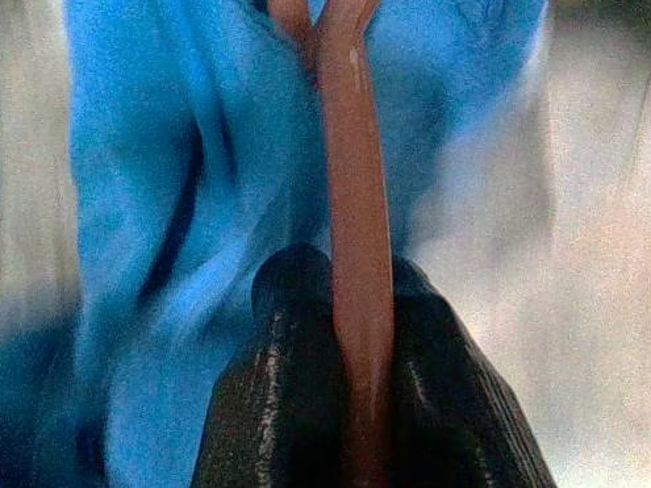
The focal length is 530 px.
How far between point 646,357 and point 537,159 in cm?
32.8

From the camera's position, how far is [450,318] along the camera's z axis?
0.069 m

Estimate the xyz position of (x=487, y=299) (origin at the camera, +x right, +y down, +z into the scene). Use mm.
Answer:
(245, 84, 811)

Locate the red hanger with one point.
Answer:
[358, 207]

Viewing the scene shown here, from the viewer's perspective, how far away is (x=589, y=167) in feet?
2.637

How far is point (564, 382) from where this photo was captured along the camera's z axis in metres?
0.720

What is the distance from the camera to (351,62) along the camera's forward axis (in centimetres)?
8.0

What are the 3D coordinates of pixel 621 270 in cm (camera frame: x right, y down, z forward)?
(40.2, 3.6, 73.6)

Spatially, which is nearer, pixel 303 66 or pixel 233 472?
pixel 233 472

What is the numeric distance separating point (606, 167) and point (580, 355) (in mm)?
279

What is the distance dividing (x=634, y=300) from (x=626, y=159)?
20.8cm

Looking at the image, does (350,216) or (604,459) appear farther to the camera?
(604,459)

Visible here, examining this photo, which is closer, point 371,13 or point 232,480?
point 232,480

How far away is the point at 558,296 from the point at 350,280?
0.771m

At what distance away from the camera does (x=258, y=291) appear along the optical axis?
0.264ft

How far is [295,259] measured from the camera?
0.268 ft

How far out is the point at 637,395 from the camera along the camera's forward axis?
676 millimetres

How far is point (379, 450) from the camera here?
0.063 m
